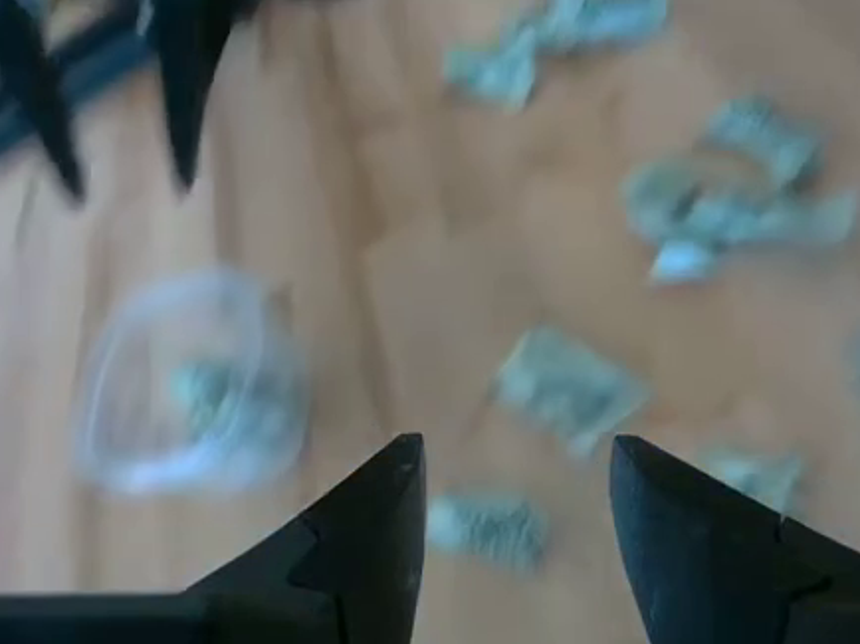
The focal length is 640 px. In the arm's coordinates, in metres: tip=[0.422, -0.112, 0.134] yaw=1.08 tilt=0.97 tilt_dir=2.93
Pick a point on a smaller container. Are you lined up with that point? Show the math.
Smaller container: at (193, 391)
Spot straight below the gripper: (632, 599)
Error right in the image ≈ -0.169 m
Error up in the image ≈ 0.092 m
Image right, in the arm's axes = (cos(yaw), sin(yaw)) = (cos(1.08), sin(1.08)) = (0.471, 0.882)
Image up, in the arm's axes = (-sin(yaw), cos(yaw)) = (-0.882, 0.471)
Move = error right × image right + error up × image up = -0.169 × (0.471, 0.882) + 0.092 × (-0.882, 0.471) = (-0.161, -0.106) m
Target = tip + move = (0.422, -0.112) + (-0.161, -0.106) = (0.261, -0.218) m
Distance to move = √((-0.161)² + (-0.106)²) = 0.193 m
Lined up (within 0.02 m)? 0.193 ≥ 0.02, so no
